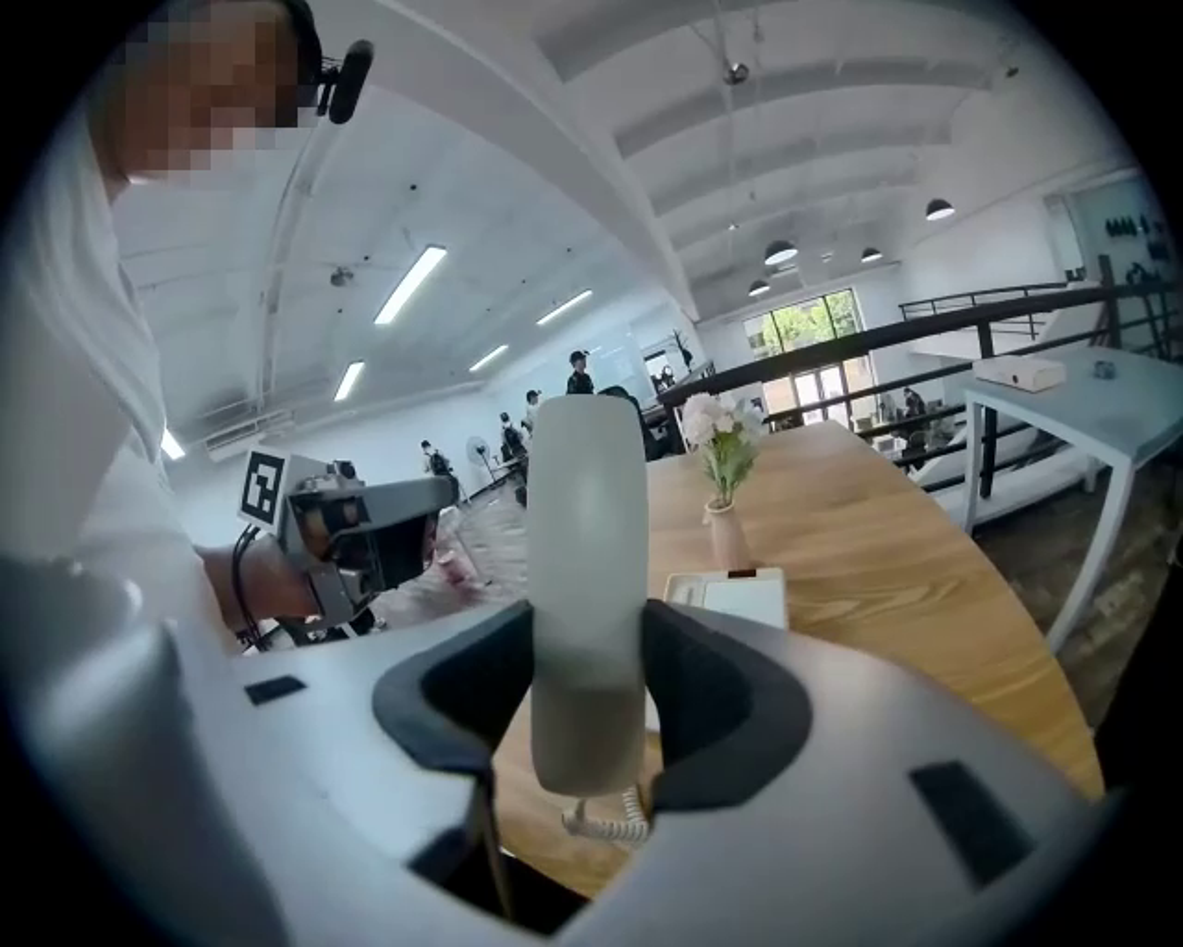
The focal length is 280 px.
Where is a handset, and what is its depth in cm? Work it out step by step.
Position in the image: (588, 553)
Opposite edges: (529, 597), (646, 597)
Span in the image = 646 - 529 = 117 px
Actual span ≈ 4.3 cm
Distance from the camera = focal length × actual span / span in the image = 280 × 4.3 / 117 = 10.3 cm
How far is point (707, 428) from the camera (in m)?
0.374
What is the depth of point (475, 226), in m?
2.561
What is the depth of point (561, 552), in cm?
9.7
